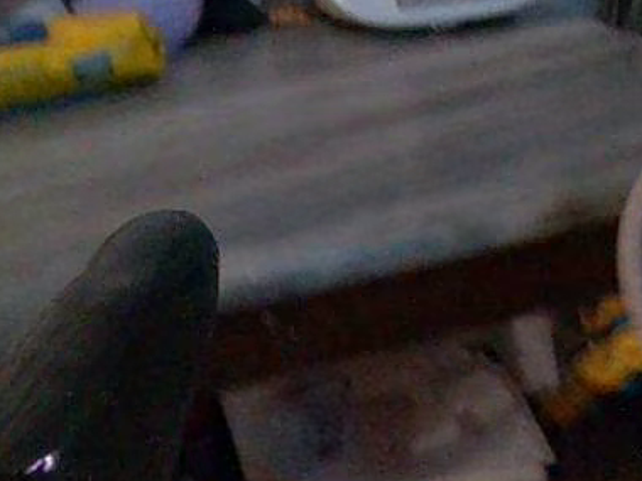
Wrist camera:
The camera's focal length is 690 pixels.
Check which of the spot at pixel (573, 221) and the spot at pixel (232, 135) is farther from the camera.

spot at pixel (232, 135)

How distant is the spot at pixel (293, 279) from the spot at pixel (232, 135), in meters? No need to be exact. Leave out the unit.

0.19

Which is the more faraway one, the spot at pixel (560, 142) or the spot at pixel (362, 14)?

spot at pixel (362, 14)

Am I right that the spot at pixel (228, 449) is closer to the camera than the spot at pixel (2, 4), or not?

No

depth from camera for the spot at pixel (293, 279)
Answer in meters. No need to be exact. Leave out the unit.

0.34

